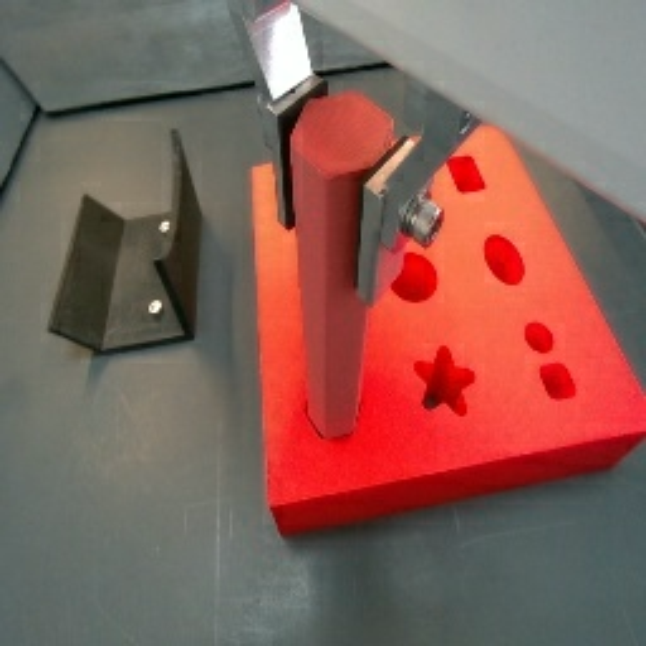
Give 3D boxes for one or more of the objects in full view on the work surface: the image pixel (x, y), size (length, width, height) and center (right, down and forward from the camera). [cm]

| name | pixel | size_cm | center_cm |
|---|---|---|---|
| black angled bracket | [124, 283] | [11.3, 10.5, 6.7] | [-16.3, -4.7, 32.9] |

